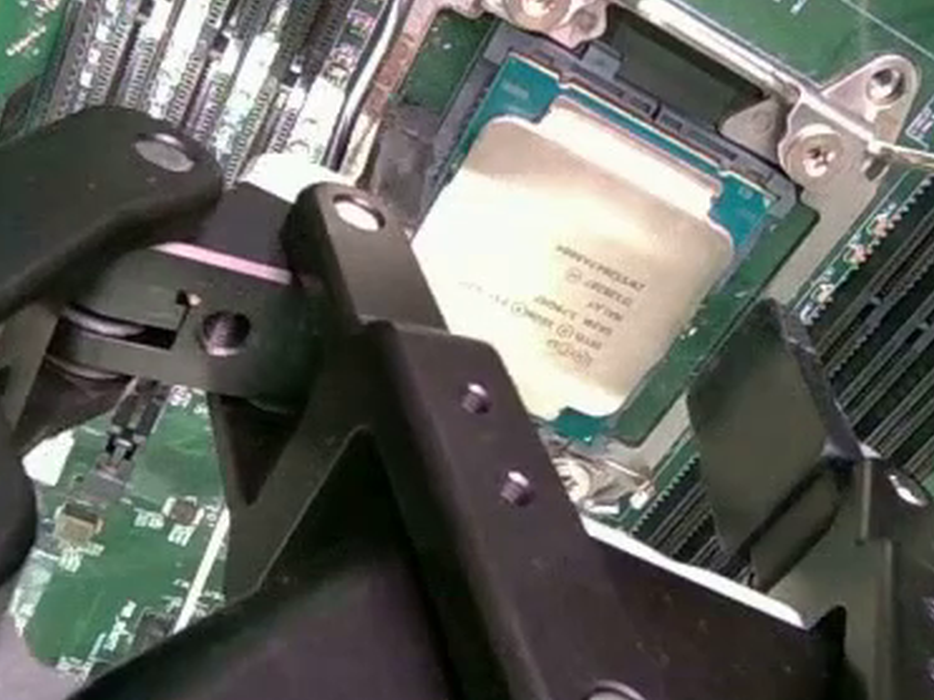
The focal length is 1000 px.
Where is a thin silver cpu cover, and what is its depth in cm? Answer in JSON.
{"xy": [572, 248], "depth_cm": 14.8}
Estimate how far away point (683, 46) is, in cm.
13.8
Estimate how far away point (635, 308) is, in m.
0.15
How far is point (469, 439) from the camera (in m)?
0.08
